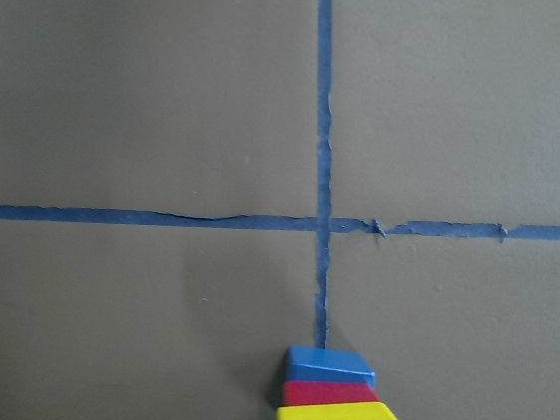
Measure the spot at pixel (158, 281) to the spot at pixel (242, 321), straight line. (in cm) Just the number. 6.5
Along the viewing direction, how far away is the spot at pixel (56, 226), in cm? Just the number. 32.4
Depth estimate for the spot at pixel (204, 149), please. (in cm) Just the number. 33.1
How far does the spot at pixel (242, 321) lie from the point of view of this shot, in cm? Just the number. 32.2
